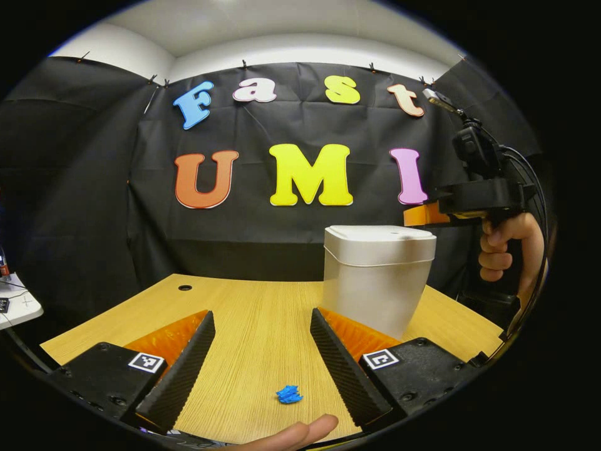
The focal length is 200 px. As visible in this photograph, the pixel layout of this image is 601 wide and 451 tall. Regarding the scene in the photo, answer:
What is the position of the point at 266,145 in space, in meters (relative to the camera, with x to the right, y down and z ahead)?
(-0.132, -0.390, 0.781)

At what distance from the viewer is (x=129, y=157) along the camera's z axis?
0.640 meters

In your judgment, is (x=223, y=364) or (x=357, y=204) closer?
(x=223, y=364)

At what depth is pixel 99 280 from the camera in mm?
472

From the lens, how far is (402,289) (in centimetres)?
29.3

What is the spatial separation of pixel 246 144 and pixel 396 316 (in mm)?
847

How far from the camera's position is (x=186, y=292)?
56.0cm

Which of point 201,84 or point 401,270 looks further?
point 201,84

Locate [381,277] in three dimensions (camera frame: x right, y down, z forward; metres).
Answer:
(0.130, 0.090, 0.287)

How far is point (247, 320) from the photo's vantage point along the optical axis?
1.453 ft

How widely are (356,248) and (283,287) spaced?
0.474 meters

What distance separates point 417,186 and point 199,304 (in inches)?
39.91

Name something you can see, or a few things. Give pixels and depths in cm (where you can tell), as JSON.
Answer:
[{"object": "small white side table", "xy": [12, 304]}, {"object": "white desktop bin", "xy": [375, 276], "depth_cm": 28.6}, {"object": "wooden table", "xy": [254, 312], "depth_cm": 48.9}, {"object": "small blue crumpled paper", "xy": [290, 394]}]

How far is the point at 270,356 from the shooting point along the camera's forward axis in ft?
1.023

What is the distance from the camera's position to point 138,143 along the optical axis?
664 millimetres

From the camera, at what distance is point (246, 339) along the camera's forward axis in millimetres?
361

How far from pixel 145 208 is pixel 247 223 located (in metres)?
0.471
